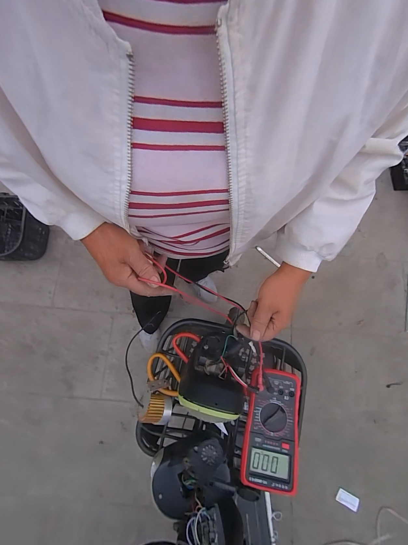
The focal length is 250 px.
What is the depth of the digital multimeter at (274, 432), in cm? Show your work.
Opposite edges: (275, 369), (267, 491)
True span: about 21.2 cm
Apparent span = sqrt((275 - 267)^2 + (491 - 369)^2) = 122 px
Depth = focal length * true span / apparent span = 250 * 21.2 / 122 = 43.4 cm
